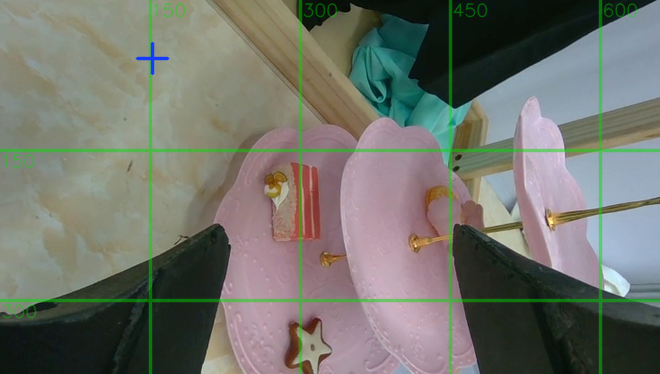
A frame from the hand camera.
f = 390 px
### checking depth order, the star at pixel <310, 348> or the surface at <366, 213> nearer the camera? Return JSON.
{"estimate": "surface at <366, 213>"}

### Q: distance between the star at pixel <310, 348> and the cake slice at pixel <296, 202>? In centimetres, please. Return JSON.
{"estimate_cm": 12.2}

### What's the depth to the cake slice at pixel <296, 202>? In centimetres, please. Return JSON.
{"estimate_cm": 32.4}

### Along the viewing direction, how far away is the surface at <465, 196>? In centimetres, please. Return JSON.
{"estimate_cm": 36.9}

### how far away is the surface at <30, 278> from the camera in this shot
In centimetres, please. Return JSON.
{"estimate_cm": 21.9}

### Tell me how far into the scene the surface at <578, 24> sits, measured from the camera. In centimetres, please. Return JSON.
{"estimate_cm": 29.1}

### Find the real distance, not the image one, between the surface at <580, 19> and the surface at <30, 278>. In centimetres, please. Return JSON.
{"estimate_cm": 40.3}

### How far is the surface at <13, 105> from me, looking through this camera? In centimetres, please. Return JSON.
{"estimate_cm": 22.9}

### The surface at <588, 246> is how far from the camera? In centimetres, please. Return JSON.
{"estimate_cm": 27.9}

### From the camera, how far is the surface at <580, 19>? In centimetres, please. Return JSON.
{"estimate_cm": 28.3}

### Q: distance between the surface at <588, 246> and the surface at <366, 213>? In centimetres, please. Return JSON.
{"estimate_cm": 16.7}

